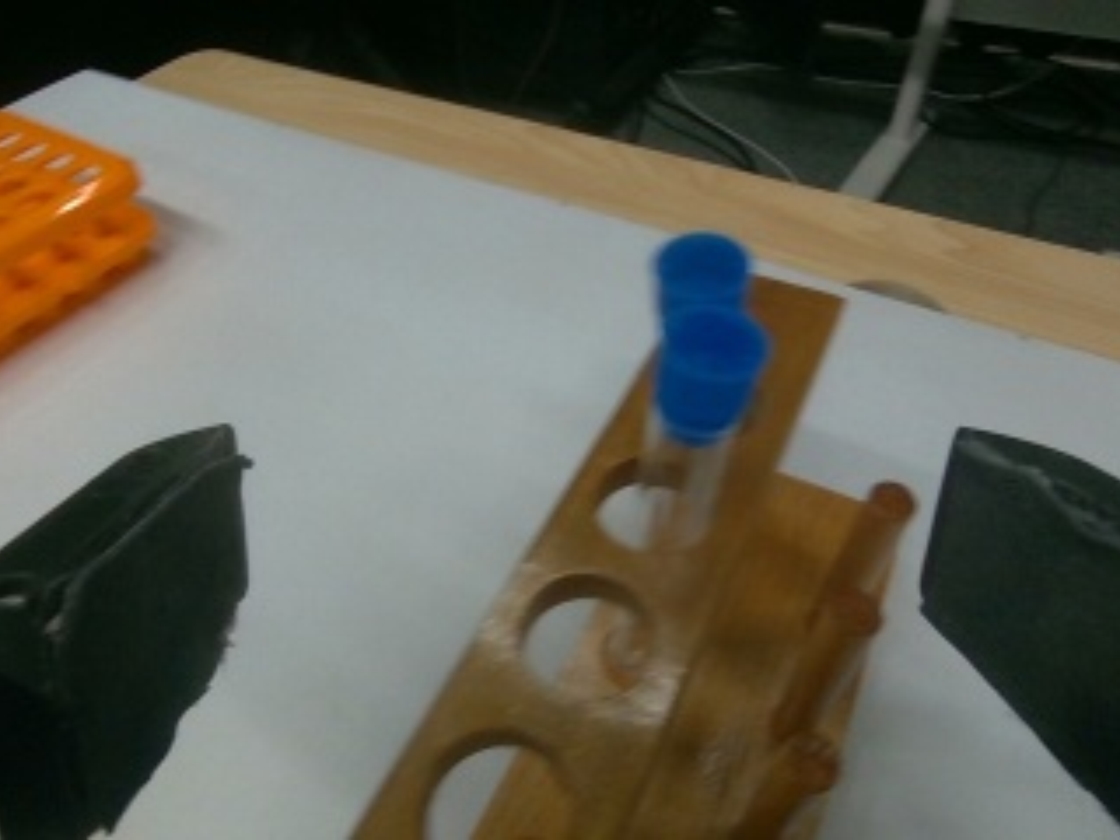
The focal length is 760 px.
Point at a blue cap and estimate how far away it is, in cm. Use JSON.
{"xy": [715, 341], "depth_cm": 11.7}
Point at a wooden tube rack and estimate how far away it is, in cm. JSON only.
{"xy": [652, 761], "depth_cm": 11.6}
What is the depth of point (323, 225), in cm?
37.5
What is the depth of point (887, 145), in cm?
147.3
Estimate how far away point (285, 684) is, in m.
0.22
